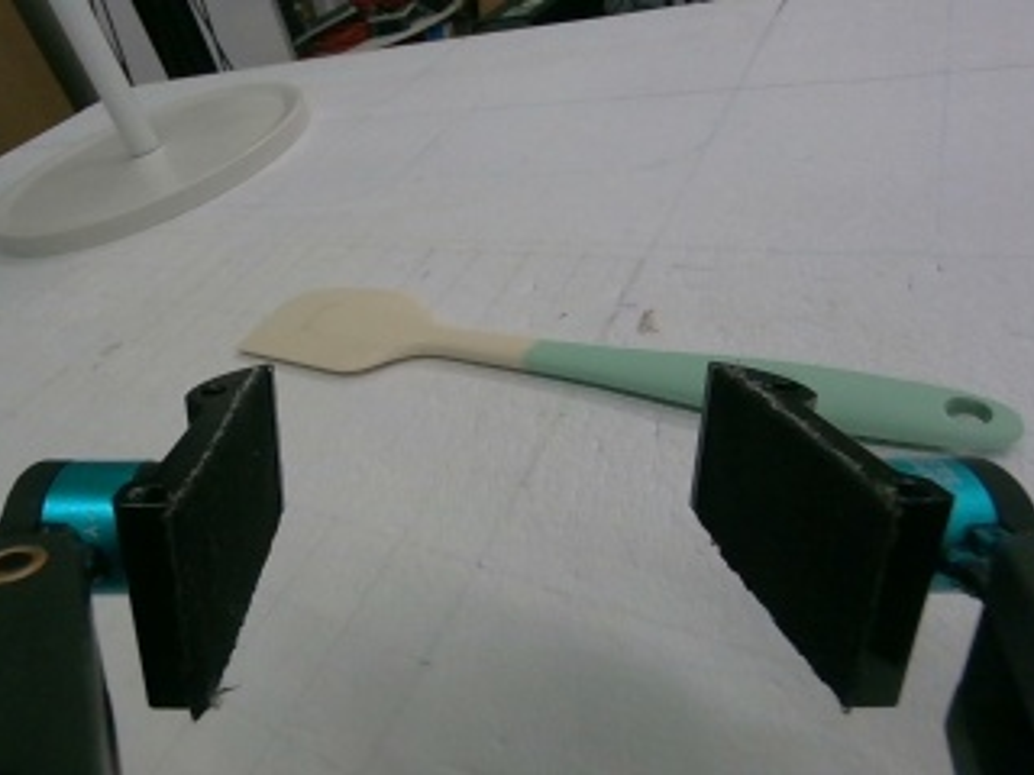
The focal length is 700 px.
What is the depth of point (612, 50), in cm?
37.6
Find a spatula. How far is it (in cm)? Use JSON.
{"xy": [605, 369], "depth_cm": 18.0}
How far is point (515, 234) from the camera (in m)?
0.254
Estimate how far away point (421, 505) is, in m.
0.168
